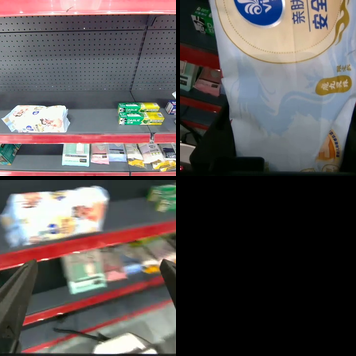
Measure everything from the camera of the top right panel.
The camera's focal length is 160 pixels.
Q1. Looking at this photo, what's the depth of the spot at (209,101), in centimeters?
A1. Close to 72.0 cm.

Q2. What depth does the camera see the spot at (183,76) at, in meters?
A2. Roughly 0.706 m from the viewpoint.

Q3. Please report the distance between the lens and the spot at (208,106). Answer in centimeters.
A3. Somewhere near 73.6 cm.

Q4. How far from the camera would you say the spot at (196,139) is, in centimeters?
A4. Approximately 103.8 cm.

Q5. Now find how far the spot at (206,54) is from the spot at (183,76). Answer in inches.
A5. approx 16.7 in

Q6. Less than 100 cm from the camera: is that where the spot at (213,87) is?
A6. Yes.

